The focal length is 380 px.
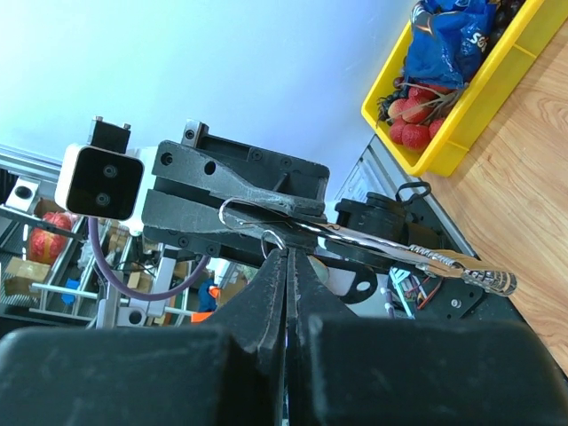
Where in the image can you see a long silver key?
(457, 264)

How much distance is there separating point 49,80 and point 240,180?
598 mm

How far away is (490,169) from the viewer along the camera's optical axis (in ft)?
1.50

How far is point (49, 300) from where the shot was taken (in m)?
4.03

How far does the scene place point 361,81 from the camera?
68.0cm

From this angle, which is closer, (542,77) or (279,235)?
(279,235)

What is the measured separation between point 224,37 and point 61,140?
1.136ft

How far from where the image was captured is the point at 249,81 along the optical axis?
0.66 meters

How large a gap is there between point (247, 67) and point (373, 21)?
0.22 m

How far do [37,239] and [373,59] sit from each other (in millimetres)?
4534

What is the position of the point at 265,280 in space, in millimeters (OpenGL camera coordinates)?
(-5, -19, -107)

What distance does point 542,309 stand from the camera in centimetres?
35.5

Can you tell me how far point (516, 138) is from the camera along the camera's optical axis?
1.419 ft

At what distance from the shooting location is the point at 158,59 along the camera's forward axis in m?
0.62

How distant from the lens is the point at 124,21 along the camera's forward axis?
0.58 m

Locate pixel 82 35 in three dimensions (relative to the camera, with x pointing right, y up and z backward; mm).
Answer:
(-312, 274, -585)

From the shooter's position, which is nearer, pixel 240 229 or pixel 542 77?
pixel 240 229

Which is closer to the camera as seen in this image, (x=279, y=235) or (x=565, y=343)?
(x=279, y=235)
